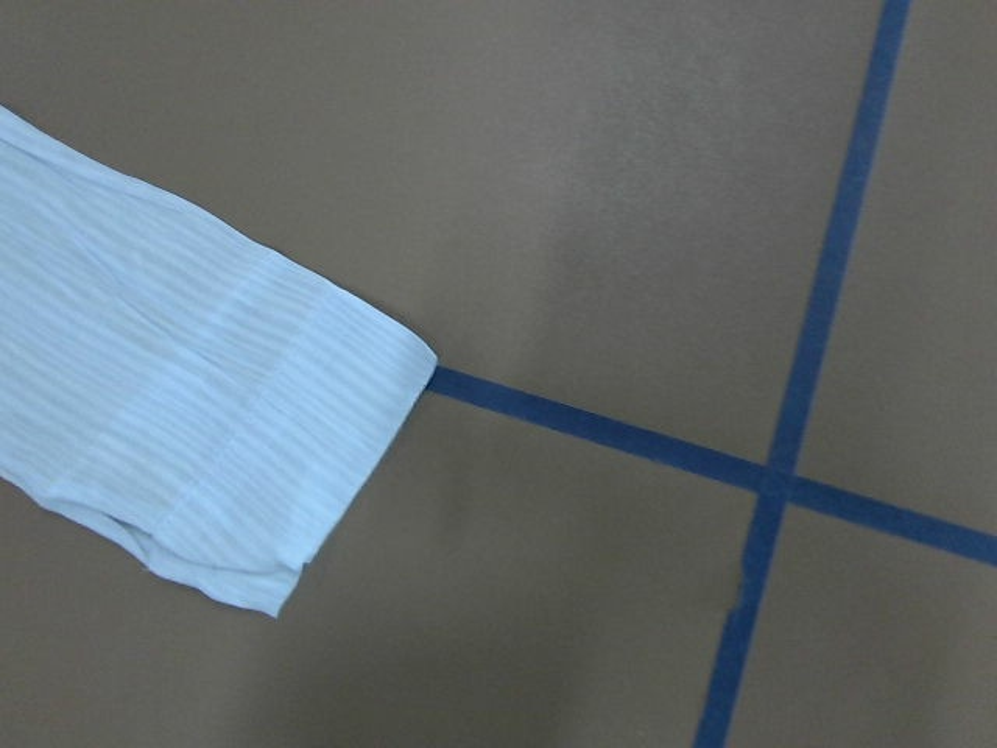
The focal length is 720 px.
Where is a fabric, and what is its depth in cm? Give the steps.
Position in the image: (203, 398)
Endpoints: (61, 514), (225, 225)
Apparent size = √((225 − 61)² + (514 − 225)²) = 332 px
Actual size ≈ 12.1 cm
Distance from the camera = focal length × actual size / apparent size = 720 × 12.1 / 332 = 26.2 cm
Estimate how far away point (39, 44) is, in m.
0.29
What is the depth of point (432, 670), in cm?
24.8
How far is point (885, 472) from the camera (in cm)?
25.1
